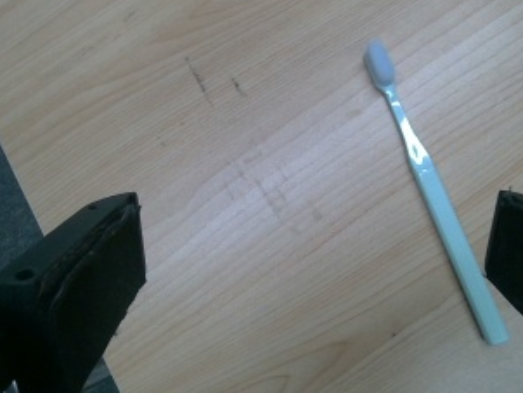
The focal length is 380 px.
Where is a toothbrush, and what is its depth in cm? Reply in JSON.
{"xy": [433, 196], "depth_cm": 21.6}
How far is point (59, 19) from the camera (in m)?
0.281
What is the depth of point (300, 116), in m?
0.242
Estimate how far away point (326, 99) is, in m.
0.241
